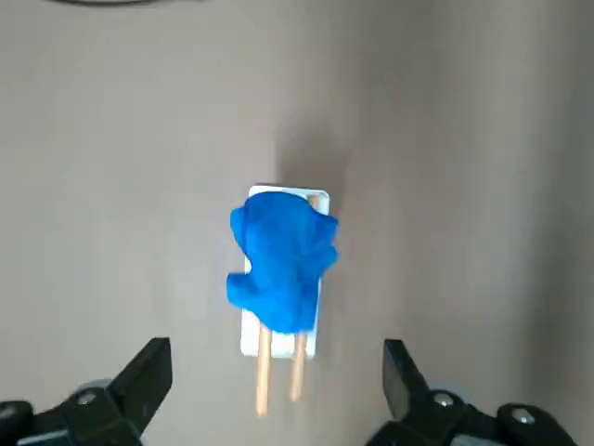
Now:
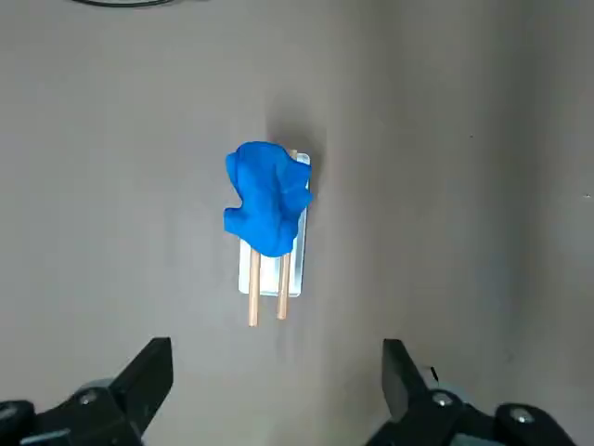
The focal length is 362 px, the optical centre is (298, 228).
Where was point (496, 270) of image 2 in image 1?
[543, 327]
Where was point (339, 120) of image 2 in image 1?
[364, 149]
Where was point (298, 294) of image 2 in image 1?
[312, 355]
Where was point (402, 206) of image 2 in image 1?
[436, 252]
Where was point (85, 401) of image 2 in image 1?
on the gripper
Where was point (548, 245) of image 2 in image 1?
out of view
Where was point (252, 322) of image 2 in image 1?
[261, 410]
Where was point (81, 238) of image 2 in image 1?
[52, 284]
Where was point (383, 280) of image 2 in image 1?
[411, 337]
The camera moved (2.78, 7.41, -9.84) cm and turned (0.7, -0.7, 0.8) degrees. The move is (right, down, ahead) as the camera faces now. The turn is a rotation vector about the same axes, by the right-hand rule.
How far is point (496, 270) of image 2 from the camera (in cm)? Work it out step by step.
In image 1: (543, 327)
Lens distortion: small
With the camera's turn undone = (543, 327) rotated by (-0.7, 0.7, -0.8) degrees = (552, 329)
Disparity in y = 329 - 270 = 59 px
Pixels from centre = 329 - 228 = 101 px
Depth = (focal length * move down - pixels from centre * move ahead) / disparity = (362 * 7.41 - 101 * (-9.84)) / 59 = (2682.42 - (-993.84)) / 59 = 3676.26 / 59 = 62.3 cm
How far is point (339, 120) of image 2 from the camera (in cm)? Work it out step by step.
In image 1: (364, 149)
Lens distortion: small
With the camera's turn undone = (364, 149) rotated by (-0.7, 0.7, -0.8) degrees = (367, 153)
Disparity in y = 153 - 120 = 33 px
Pixels from centre = 153 - 228 = -75 px
Depth = (focal length * move down - pixels from centre * move ahead) / disparity = (362 * 7.41 - (-75) * (-9.84)) / 33 = (2682.42 - 738) / 33 = 1944.42 / 33 = 58.9 cm
